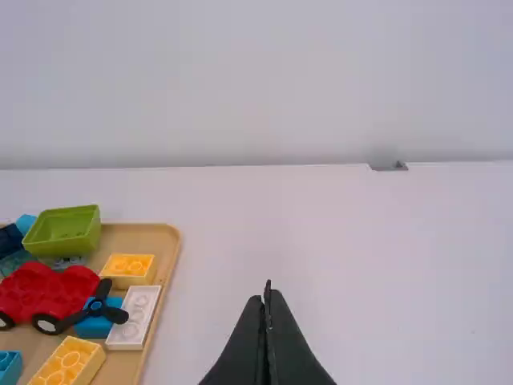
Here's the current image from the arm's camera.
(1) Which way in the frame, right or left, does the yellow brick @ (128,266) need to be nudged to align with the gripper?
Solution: Right
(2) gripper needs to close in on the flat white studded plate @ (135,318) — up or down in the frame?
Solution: Down
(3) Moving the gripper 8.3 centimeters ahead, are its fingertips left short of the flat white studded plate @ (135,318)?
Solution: Yes
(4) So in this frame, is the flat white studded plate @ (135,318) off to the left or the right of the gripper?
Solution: Left
